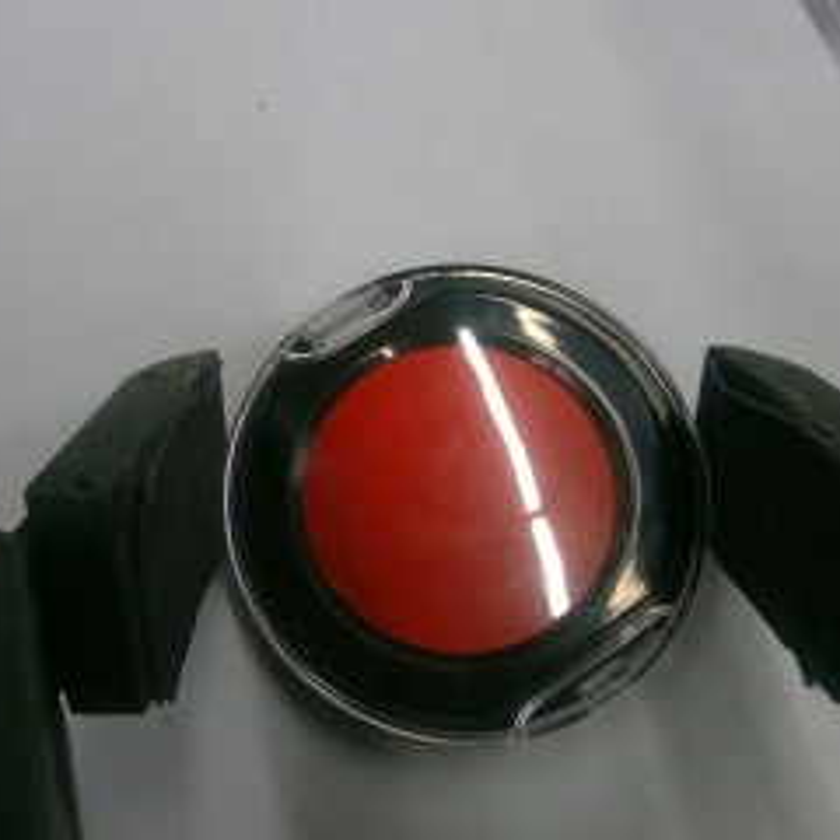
the round compact grip opening ... 5.4 cm
distance from camera to the round compact ... 8.6 cm
